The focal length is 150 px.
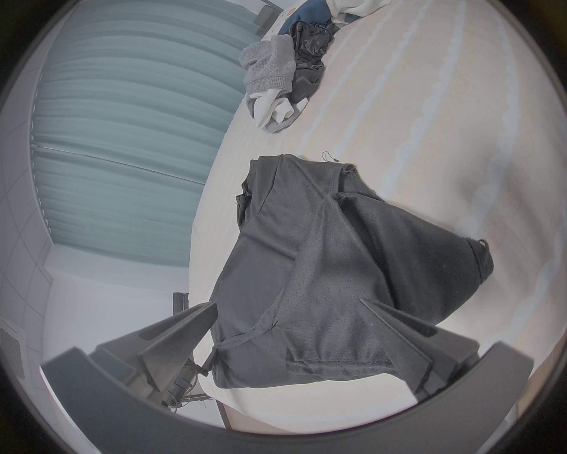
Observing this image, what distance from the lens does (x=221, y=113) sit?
113.1cm

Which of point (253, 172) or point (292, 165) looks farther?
point (253, 172)

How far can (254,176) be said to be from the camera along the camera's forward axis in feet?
1.079

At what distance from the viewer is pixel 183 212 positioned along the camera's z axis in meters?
1.672

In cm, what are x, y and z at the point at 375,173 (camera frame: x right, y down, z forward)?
(8.9, -5.1, 13.0)

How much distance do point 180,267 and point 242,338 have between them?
2679mm

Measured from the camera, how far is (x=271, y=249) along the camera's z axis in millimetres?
236

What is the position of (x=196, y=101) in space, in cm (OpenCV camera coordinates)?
(-74.8, -107.9, 97.7)

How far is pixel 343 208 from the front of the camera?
0.139 meters

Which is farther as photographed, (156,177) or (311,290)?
(156,177)

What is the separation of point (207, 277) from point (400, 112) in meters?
0.712

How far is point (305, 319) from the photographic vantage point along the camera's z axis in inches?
6.02

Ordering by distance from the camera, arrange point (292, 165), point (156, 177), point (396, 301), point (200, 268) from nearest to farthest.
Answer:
1. point (396, 301)
2. point (292, 165)
3. point (200, 268)
4. point (156, 177)

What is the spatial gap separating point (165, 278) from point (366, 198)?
2.820 metres

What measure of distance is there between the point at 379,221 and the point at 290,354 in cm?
18.4

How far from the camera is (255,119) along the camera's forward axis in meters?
0.280

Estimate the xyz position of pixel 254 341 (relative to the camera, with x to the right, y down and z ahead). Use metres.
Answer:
(-0.051, 0.202, 0.229)

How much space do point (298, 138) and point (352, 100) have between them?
10.6 centimetres

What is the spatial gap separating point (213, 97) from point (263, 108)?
1310 millimetres

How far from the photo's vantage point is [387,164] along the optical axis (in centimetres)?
12.0

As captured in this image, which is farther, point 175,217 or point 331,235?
point 175,217

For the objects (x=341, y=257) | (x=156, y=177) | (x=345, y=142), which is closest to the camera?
(x=341, y=257)

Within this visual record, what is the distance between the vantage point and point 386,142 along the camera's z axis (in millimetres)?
122
